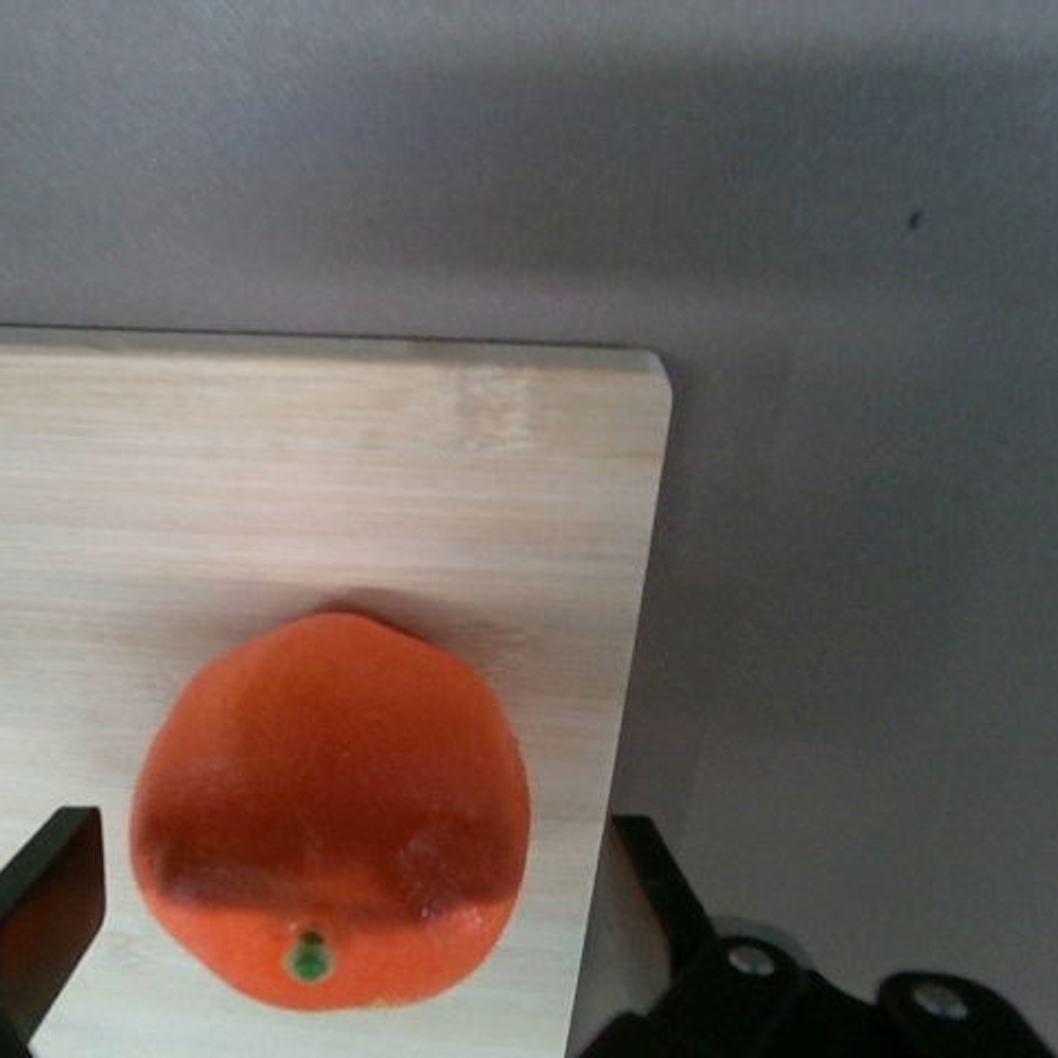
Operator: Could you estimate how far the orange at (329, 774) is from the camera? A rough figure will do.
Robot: 14 centimeters
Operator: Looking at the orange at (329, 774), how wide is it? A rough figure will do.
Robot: 7 centimeters
